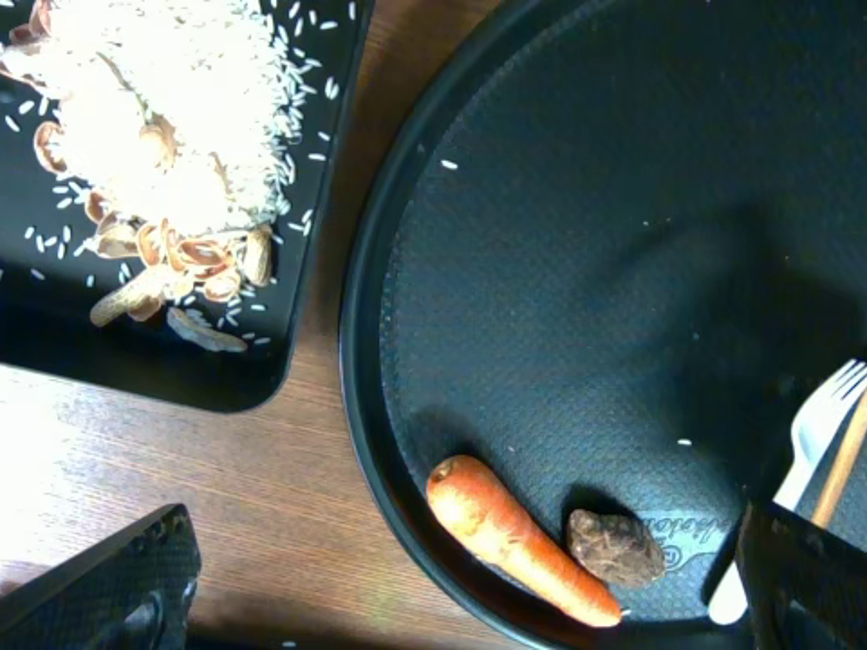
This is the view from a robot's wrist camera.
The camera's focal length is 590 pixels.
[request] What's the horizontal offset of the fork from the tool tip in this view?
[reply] 17.5 cm right
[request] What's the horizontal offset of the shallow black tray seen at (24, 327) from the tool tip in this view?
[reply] 18.5 cm left
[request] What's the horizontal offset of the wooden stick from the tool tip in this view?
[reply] 19.7 cm right
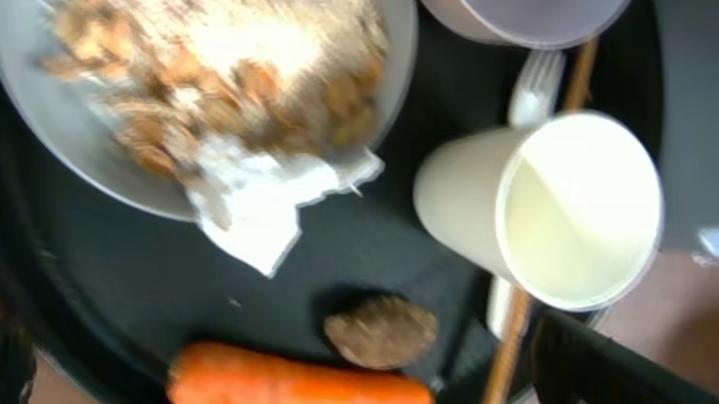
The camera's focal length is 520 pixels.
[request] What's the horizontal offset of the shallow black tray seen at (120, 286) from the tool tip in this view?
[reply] 7.6 cm left
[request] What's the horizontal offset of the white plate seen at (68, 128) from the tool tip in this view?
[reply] 9.1 cm left
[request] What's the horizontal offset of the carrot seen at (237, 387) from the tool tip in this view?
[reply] 2.0 cm left
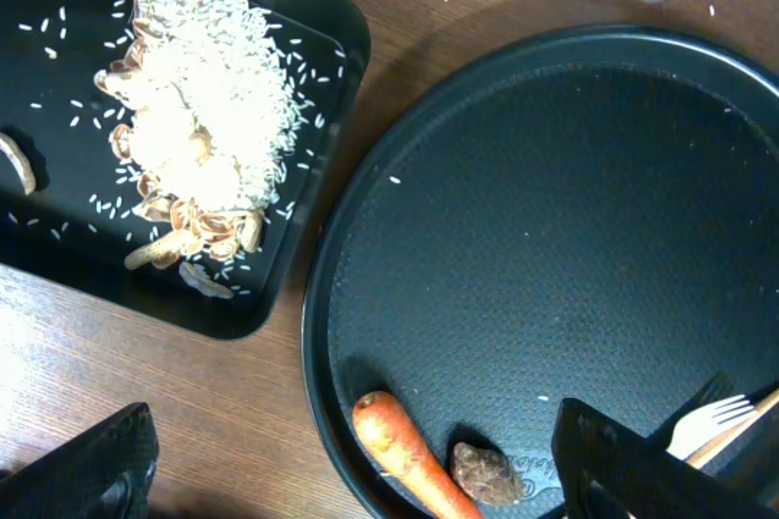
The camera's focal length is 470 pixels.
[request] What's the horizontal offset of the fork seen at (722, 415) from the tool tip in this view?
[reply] 25.2 cm right
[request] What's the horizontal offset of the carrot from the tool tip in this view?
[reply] 2.0 cm right
